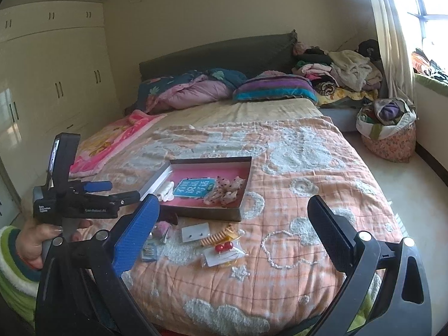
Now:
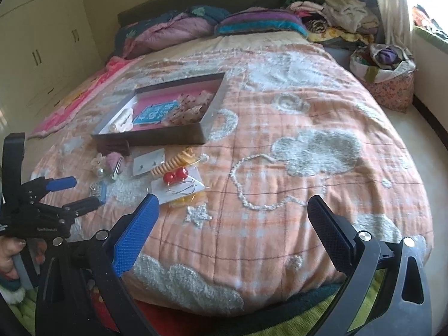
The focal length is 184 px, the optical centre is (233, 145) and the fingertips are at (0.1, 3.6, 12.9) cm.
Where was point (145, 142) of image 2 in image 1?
[189, 215]
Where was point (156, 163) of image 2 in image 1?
[203, 234]
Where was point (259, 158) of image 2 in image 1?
[281, 233]
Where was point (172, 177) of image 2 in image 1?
[222, 247]
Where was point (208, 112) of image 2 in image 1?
[243, 199]
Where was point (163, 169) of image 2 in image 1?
[211, 240]
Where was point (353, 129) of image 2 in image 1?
[351, 206]
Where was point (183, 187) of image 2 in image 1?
[229, 254]
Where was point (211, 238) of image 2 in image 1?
[250, 287]
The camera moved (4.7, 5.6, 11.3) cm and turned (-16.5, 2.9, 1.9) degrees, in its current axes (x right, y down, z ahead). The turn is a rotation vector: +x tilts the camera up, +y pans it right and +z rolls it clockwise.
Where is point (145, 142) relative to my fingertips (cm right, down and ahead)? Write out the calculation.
Same point in image 1: (189, 215)
Lens distortion: too large to triangulate
Depth ≈ 32.1 cm
Right of the camera ≈ -16.6 cm
Down from the camera ≈ -0.6 cm
From the fingertips = (right, down, depth) − fingertips = (-16.6, -0.6, 32.1) − (0.1, 3.6, 12.9) = (-16.7, -4.2, 19.2) cm
Would the fingertips close on that exact spot? no
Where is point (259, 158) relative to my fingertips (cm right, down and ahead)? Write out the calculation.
Same point in image 1: (281, 233)
Lens distortion: too large to triangulate
Depth ≈ 26.6 cm
Right of the camera = (x − centre x) × depth ÷ focal length = (259 − 233) × 26.6 ÷ 184 = 3.8 cm
Down from the camera = (y − centre y) × depth ÷ focal length = (158 − 145) × 26.6 ÷ 184 = 1.9 cm
From the fingertips = (right, down, depth) − fingertips = (3.8, 1.9, 26.6) − (0.1, 3.6, 12.9) = (3.7, -1.7, 13.7) cm
Would the fingertips close on that exact spot? no
